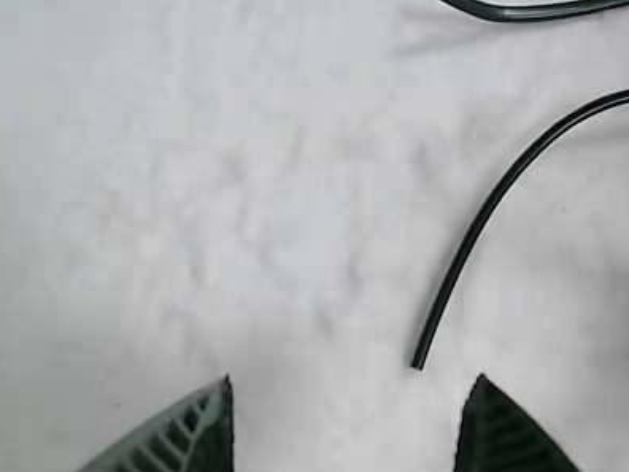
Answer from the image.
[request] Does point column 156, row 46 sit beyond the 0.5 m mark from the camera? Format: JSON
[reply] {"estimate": false}
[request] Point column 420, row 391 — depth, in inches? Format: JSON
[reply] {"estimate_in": 6.7}
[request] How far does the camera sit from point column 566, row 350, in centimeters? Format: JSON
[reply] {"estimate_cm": 17.3}
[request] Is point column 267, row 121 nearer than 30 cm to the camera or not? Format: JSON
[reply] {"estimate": true}
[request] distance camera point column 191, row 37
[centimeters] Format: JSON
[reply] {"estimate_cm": 20.9}
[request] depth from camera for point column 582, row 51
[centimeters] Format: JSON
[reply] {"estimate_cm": 20.0}
